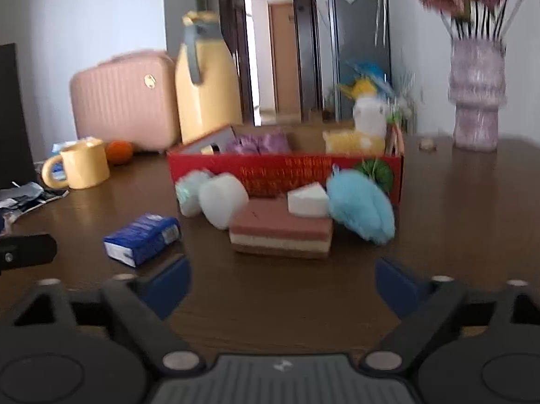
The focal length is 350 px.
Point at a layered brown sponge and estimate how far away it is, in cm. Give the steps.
Pixel: (281, 231)
Endpoints: (231, 222), (332, 231)
Size in pixels = √((332 − 231)² + (231 − 222)²) = 101 px
Actual size ≈ 10.1 cm
Distance from the camera = focal length × actual size ÷ size in pixels = 350 × 10.1 ÷ 101 = 35.0 cm
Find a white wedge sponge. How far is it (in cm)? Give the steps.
Pixel: (308, 200)
Endpoints: (287, 200), (328, 200)
Size in pixels = 328 − 287 = 41 px
Actual size ≈ 4.2 cm
Distance from the camera = focal length × actual size ÷ size in pixels = 350 × 4.2 ÷ 41 = 35.9 cm
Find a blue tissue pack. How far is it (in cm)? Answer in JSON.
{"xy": [142, 239], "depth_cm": 33.3}
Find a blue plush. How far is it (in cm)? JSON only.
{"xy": [360, 206], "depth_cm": 32.9}
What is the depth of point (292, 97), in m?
5.175
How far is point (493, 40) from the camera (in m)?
0.571
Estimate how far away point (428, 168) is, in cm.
56.3
